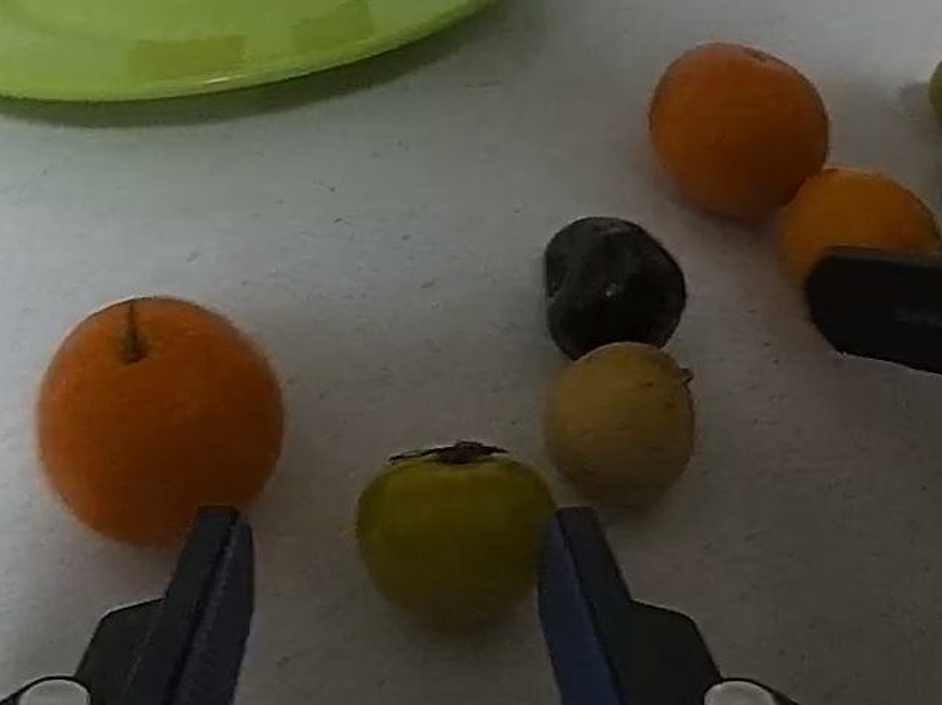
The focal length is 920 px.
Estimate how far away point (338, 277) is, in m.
0.186
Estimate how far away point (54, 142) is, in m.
0.219
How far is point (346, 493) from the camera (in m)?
0.153
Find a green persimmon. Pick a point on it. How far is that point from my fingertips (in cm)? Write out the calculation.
Where the fingertips would meet: pixel (393, 537), depth: about 13.1 cm
Green persimmon: pixel (452, 533), depth: about 12.2 cm
Ahead = object depth - fingertip depth = 12.2 - 13.1 = -0.9 cm
Right of the fingertips: about 0.8 cm
Down from the fingertips: about -0.3 cm
Straight-line distance = sqrt(ahead^2 + right^2 + down^2) = sqrt((-0.9)^2 + 0.8^2 + (-0.3)^2) = 1.2 cm
